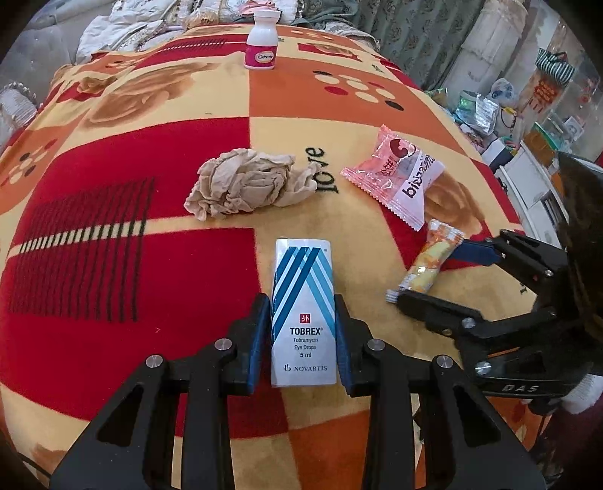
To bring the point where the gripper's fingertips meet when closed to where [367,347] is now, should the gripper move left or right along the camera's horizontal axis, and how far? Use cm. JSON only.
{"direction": "right", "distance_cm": 2.4}

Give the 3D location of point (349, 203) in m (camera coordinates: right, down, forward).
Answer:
(0.039, -0.032, 0.172)

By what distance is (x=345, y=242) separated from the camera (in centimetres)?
15.4

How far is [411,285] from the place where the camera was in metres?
0.135

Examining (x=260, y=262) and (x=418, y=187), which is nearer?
(x=260, y=262)

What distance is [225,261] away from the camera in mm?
131

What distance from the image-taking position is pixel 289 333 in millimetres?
93

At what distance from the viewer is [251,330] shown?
85mm

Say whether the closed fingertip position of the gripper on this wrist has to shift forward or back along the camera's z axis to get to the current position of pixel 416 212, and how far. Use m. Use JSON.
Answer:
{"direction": "forward", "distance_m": 0.029}

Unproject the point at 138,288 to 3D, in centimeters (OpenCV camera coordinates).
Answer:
(-9.4, 2.5, 11.0)

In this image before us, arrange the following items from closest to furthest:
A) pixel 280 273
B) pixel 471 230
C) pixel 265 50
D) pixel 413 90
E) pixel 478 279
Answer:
pixel 280 273 < pixel 478 279 < pixel 471 230 < pixel 265 50 < pixel 413 90

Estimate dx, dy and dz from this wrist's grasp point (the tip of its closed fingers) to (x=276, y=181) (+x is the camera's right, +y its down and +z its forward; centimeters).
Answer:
(-1.2, -7.3, 0.0)

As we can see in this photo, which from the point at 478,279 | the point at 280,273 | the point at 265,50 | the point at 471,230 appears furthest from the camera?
the point at 265,50

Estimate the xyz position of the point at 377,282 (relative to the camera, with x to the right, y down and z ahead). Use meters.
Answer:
(0.052, 0.023, 0.145)

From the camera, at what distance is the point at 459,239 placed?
0.458 ft

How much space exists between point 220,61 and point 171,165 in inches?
10.52

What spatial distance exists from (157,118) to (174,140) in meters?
0.055

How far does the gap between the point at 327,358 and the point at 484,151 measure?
2.154 metres

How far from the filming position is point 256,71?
266 mm

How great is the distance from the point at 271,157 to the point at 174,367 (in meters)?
0.115

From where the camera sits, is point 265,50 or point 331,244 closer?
point 331,244

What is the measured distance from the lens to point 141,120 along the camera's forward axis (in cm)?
18.0

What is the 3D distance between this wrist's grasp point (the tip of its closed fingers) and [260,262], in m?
0.034

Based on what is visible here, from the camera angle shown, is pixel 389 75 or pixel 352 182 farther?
pixel 389 75

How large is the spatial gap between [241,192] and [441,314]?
0.130 meters

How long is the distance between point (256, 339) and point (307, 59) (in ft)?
1.542

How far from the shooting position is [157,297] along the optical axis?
0.111 m
